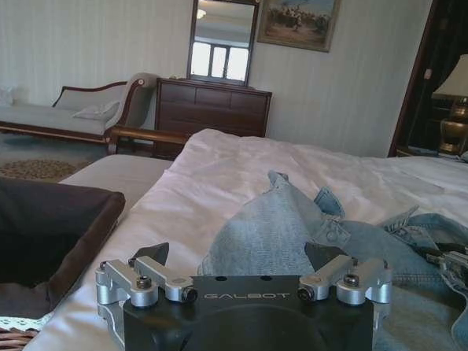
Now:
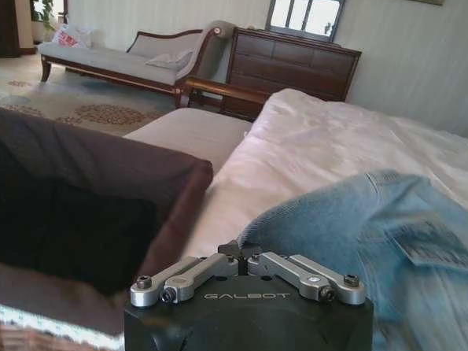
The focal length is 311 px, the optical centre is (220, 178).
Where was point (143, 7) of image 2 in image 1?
[66, 63]
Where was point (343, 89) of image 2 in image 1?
[262, 125]
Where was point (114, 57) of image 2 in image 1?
[39, 113]
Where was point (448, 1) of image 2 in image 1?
[333, 49]
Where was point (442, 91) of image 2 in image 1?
[343, 120]
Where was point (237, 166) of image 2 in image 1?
[148, 195]
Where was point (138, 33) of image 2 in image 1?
[63, 88]
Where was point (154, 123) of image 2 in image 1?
[82, 172]
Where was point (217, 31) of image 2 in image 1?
[141, 82]
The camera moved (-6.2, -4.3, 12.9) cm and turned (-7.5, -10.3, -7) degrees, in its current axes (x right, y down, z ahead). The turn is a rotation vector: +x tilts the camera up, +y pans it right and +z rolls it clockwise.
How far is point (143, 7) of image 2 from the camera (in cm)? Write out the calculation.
Same point in image 1: (66, 63)
Lens distortion: small
Without the rotation = (66, 63) rotated by (7.5, 10.3, 7) degrees = (141, 9)
Disparity in x = 141 - 143 = -2 px, too small to triangulate
Estimated depth: about 344.4 cm
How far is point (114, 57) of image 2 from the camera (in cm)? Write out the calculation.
Same point in image 1: (39, 113)
Lens distortion: small
Without the rotation = (39, 113) rotated by (7.5, 10.3, 7) degrees = (113, 59)
Disparity in y = 59 - 57 = 2 px, too small to triangulate
Estimated depth: about 308.6 cm
